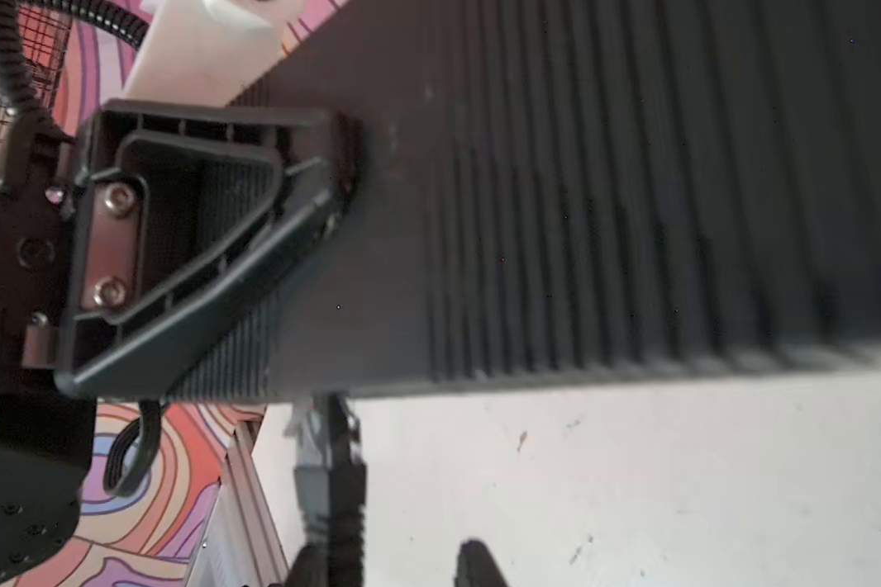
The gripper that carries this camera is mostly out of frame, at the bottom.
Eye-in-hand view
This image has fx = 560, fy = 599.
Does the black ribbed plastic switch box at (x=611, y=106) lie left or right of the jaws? right
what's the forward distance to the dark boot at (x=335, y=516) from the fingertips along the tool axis 7 millimeters
